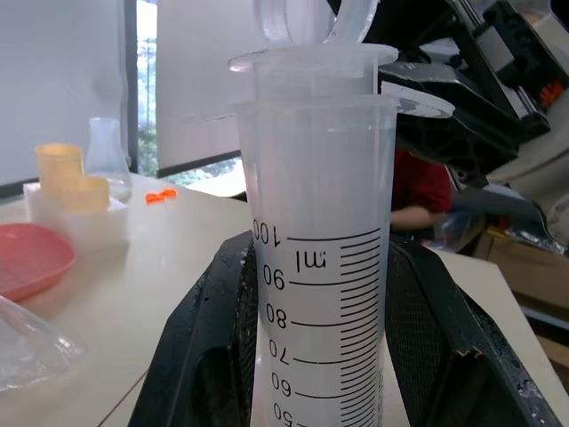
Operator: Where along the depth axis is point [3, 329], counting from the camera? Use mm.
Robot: Approximately 307 mm
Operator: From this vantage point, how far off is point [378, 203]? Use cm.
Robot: Approximately 7.7 cm
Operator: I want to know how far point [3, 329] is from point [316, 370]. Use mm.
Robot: Approximately 346 mm
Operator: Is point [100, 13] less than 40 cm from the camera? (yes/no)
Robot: No
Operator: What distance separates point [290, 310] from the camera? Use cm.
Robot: Approximately 8.1 cm
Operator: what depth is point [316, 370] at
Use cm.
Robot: Approximately 8.5 cm
